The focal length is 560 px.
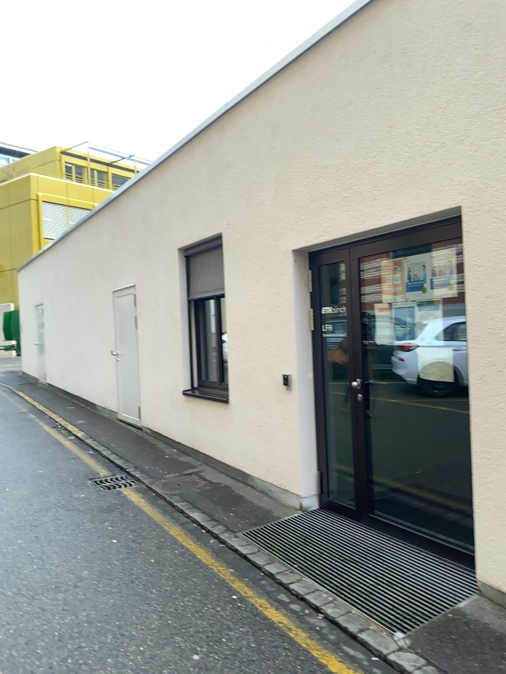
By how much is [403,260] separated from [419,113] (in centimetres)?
94

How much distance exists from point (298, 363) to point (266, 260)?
0.94 m

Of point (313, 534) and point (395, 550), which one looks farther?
point (313, 534)

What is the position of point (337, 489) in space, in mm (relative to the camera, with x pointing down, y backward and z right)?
(1284, -4500, 685)

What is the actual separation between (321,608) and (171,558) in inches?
45.8

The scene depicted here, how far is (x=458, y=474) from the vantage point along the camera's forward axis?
11.0 feet

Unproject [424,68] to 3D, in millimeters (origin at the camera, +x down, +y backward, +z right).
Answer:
(-1550, -3328, 1022)

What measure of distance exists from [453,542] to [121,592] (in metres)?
2.06

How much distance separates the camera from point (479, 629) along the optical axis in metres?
2.86

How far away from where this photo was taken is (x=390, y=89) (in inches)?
141

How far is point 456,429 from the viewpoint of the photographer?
3.40 metres

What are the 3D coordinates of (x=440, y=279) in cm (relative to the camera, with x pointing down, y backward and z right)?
(-32, -352, 118)

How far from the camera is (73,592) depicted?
11.0ft

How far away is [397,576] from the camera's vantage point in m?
3.38

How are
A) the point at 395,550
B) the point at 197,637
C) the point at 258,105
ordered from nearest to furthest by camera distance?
1. the point at 197,637
2. the point at 395,550
3. the point at 258,105

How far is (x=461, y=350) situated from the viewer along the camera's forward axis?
3.22 meters

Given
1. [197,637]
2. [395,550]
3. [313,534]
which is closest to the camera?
[197,637]

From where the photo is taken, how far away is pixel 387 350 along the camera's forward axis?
3.97 m

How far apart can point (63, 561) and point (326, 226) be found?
2981 millimetres

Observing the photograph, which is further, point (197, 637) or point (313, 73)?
point (313, 73)

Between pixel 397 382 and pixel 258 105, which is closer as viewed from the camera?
pixel 397 382

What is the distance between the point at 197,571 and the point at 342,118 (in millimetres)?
3232

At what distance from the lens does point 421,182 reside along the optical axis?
3.36m
